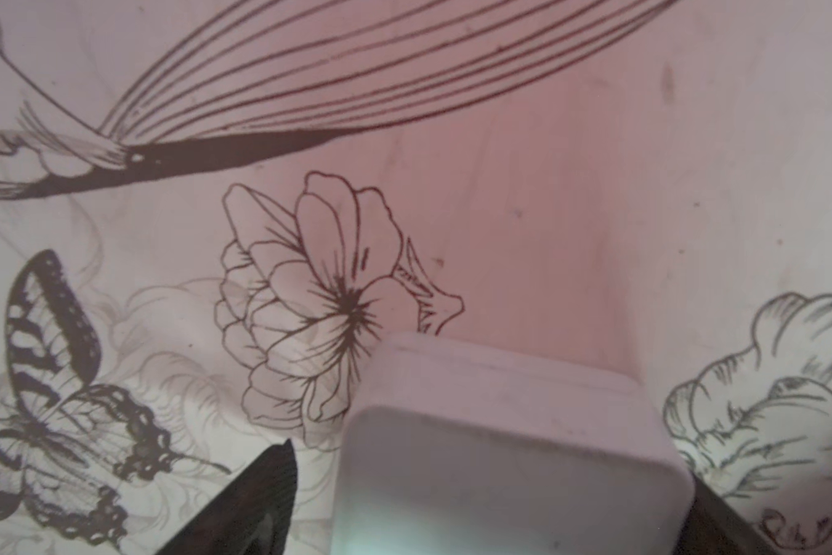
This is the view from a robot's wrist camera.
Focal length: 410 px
fingertips to the pale box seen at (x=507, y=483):
26 mm
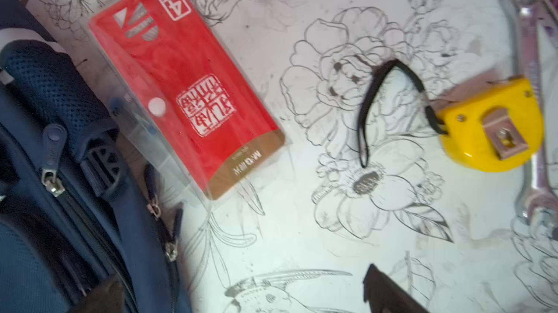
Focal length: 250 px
fingertips to the wrench seen at (x=528, y=42):
266 mm
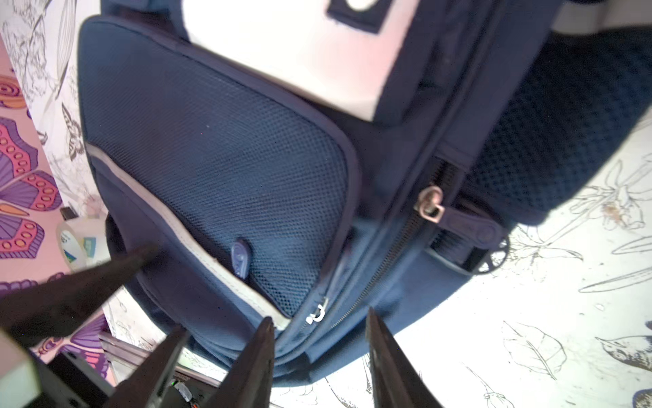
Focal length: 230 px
fingertips to the small silver zipper slider seen at (x=317, y=314):
25 mm
